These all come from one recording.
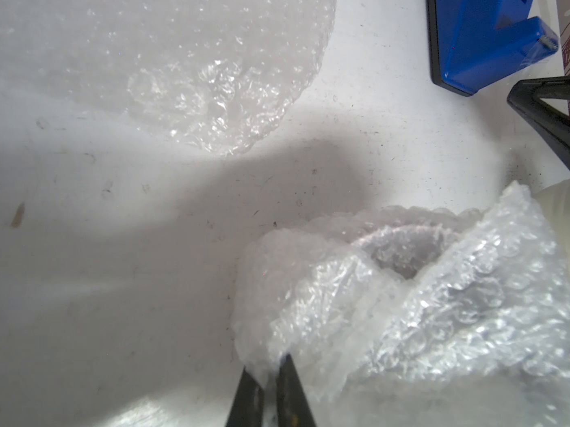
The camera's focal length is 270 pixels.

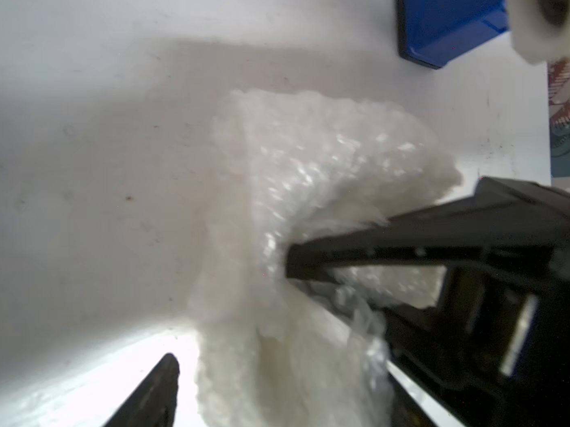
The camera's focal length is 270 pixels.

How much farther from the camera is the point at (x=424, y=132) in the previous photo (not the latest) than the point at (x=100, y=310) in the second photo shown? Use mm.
119 mm
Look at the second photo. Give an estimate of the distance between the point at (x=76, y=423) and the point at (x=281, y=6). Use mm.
219 mm
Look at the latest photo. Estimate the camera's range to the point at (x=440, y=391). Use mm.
93 mm
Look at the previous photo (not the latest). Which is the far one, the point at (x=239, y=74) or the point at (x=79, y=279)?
the point at (x=239, y=74)
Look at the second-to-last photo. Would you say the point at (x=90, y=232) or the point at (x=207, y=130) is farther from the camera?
the point at (x=207, y=130)
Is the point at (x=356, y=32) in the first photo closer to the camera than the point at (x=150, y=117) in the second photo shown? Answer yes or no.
no
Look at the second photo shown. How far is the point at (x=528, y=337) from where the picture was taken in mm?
76 mm
